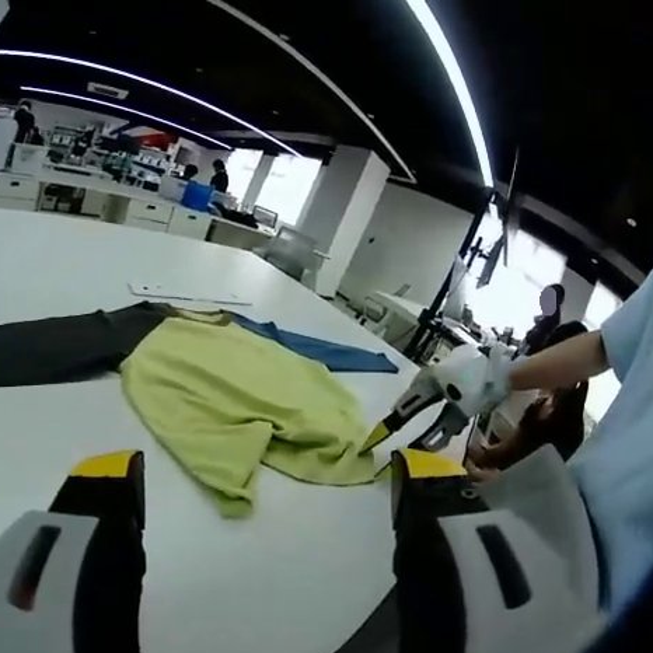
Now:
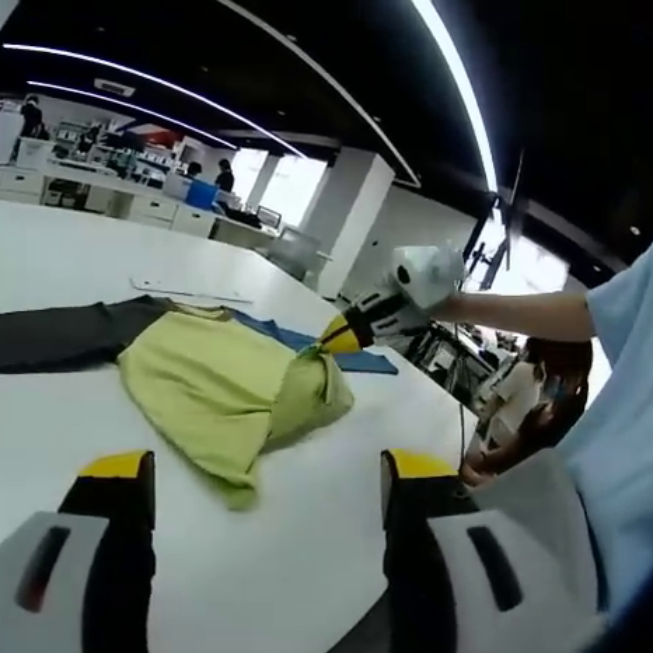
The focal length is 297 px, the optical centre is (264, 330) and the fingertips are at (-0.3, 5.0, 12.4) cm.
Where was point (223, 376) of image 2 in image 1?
[224, 382]
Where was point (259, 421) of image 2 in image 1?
[260, 429]
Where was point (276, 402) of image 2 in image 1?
[277, 408]
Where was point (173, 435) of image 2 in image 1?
[172, 445]
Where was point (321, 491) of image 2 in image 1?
[323, 497]
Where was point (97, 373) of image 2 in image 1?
[98, 382]
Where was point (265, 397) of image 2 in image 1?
[266, 402]
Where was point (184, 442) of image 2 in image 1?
[183, 452]
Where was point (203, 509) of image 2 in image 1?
[201, 519]
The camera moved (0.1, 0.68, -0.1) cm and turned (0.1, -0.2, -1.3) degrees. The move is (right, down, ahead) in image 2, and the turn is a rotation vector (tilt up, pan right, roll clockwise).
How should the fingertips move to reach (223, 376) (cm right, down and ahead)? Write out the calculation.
Same point in image 1: (224, 382)
Lens distortion: small
Corrected for the turn = (224, 382) rotated by (-0.1, 0.2, 1.3) degrees = (224, 382)
Disparity in y = 382 - 376 = 6 px, too small to triangulate
Estimated depth ≈ 36.0 cm
Right of the camera ≈ -5.1 cm
Down from the camera ≈ 5.7 cm
Offset = (right, down, depth) - fingertips = (-5.1, 5.7, 36.0) - (-0.3, 5.0, 12.4) = (-4.8, 0.7, 23.6) cm
Is that point where the fingertips would close? no
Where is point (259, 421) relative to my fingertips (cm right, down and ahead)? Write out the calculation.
Same point in image 1: (260, 429)
Lens distortion: small
Corrected for the turn = (260, 429) rotated by (-0.1, 0.2, 1.3) degrees = (259, 429)
Disparity in y = 429 - 421 = 8 px, too small to triangulate
Estimated depth ≈ 29.8 cm
Right of the camera ≈ -0.5 cm
Down from the camera ≈ 9.5 cm
Offset = (right, down, depth) - fingertips = (-0.5, 9.5, 29.8) - (-0.3, 5.0, 12.4) = (-0.2, 4.5, 17.4) cm
Is that point where the fingertips would close? no
